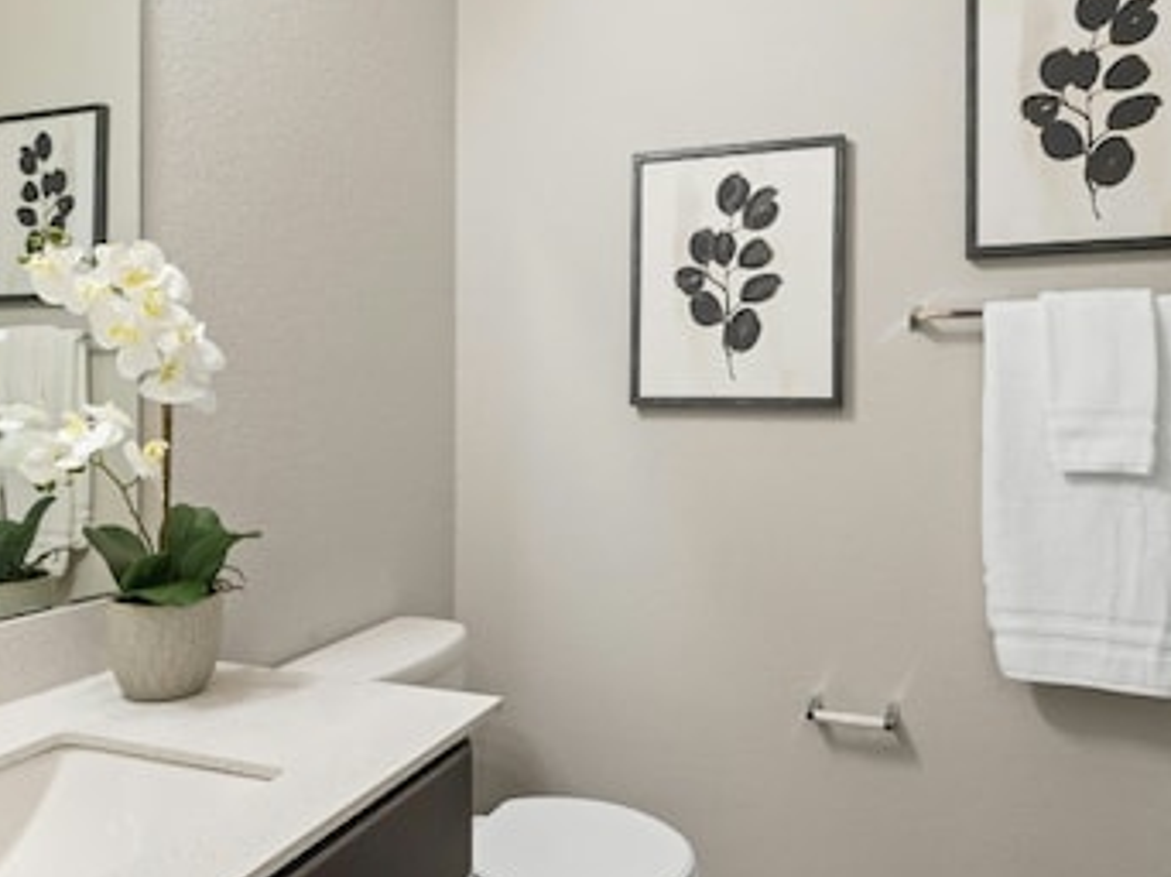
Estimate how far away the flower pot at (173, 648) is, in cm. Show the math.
Edges: (106, 640), (222, 640)
Actual size ~ 14.3 cm
Apparent size = 222 - 106 = 116 px
Focal length ~ 960 px
Depth = focal length * actual size / apparent size = 960 * 14.3 / 116 = 118.3 cm
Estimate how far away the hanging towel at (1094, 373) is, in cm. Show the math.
Edges: (1100, 291), (1108, 478)
Actual size ~ 32.4 cm
Apparent size = sqrt((1108 - 1100)**2 + (478 - 291)**2) = 187 px
Depth = focal length * actual size / apparent size = 960 * 32.4 / 187 = 166.3 cm
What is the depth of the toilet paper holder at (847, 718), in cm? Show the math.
Edges: (804, 709), (903, 721)
Actual size ~ 19.7 cm
Apparent size = sqrt((903 - 804)**2 + (721 - 709)**2) = 100 px
Depth = focal length * actual size / apparent size = 960 * 19.7 / 100 = 189.1 cm
